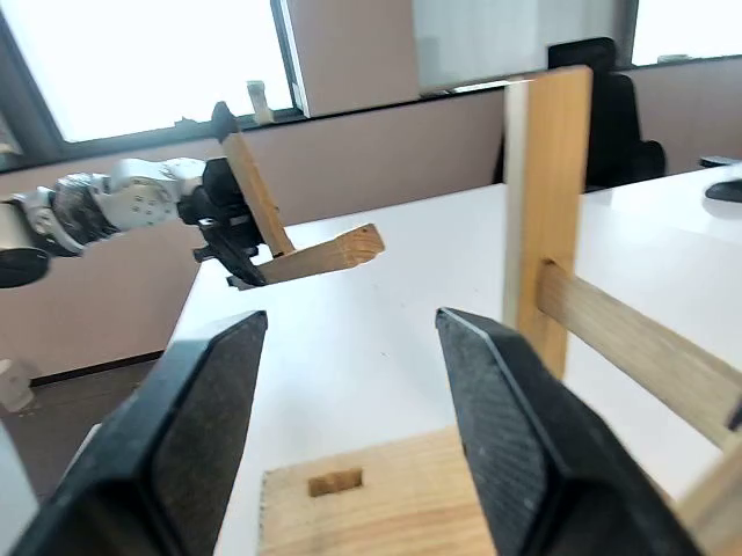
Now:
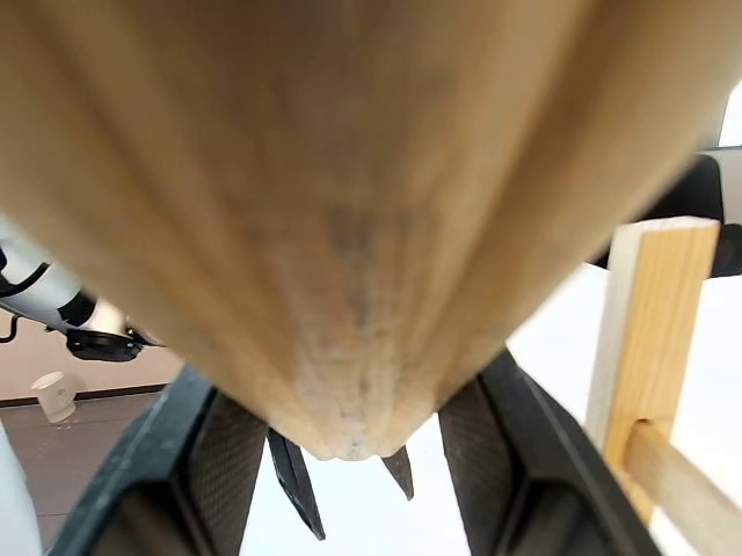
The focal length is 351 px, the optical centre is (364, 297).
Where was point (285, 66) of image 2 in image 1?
out of view
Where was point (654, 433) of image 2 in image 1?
[556, 268]
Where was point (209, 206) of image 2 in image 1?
out of view
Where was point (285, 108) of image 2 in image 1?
out of view
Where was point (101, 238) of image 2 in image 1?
out of view
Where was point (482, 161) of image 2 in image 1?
out of view
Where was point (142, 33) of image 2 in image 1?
out of view
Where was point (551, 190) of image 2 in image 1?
out of view
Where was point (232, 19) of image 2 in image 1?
out of view
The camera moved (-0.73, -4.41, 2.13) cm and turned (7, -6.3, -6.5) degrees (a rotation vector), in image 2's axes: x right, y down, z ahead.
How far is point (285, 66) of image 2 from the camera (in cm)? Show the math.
Match in image 1: out of view, so can't triangulate
Depth by eye: about 2.9 cm
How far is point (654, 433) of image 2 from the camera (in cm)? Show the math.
Match in image 1: (556, 268)
Lens distortion: small
Without the rotation = (556, 268) rotated by (-7, 6.3, 6.5) degrees = (610, 336)
Shift in y = 336 - 433 = -97 px
Pixels from centre = 336 - 297 = 39 px
Depth = (focal length * move down - pixels from centre * move ahead) / shift = (351 * (-4.41) - 39 * 2.13) / (-97) = (-1547.91 - 83.07) / (-97) = -1630.98 / (-97) = 16.8 cm
